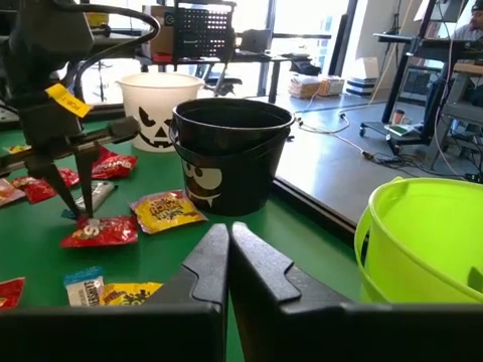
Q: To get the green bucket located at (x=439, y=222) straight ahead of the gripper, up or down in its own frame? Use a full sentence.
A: To aim directly at the green bucket located at (x=439, y=222), the end effector must shift, in its own frame, down.
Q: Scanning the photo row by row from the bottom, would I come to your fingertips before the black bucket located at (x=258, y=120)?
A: Yep.
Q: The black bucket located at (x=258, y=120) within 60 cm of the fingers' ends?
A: yep
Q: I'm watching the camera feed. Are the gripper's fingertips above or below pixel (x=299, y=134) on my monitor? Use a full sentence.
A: The gripper's fingertips appear below pixel (x=299, y=134) in the picture.
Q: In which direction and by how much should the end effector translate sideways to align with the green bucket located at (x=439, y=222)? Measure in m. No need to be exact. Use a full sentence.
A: The lateral shift required before the jaws line up with the green bucket located at (x=439, y=222) is 0.18 m right.
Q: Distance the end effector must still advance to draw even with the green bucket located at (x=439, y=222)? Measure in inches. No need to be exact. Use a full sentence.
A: The remaining forward travel before the fingers are even with the green bucket located at (x=439, y=222) is 5 in.
